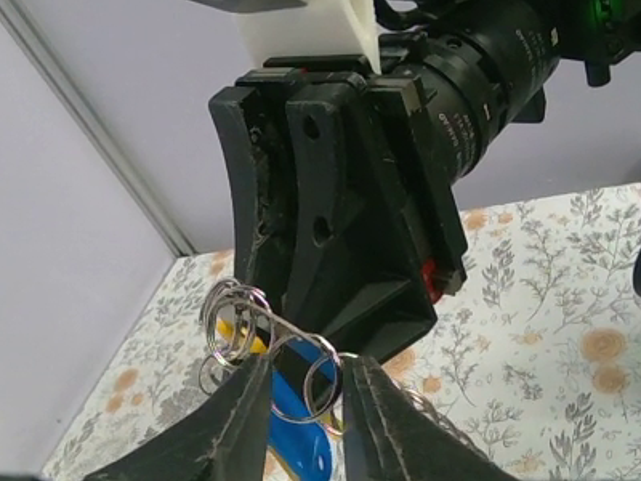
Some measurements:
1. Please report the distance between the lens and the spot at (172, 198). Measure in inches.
40.6 in.
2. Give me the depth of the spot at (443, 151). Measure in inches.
8.9 in.
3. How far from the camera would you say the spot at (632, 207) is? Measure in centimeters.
68.1 cm.
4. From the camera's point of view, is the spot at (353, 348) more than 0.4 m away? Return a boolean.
False
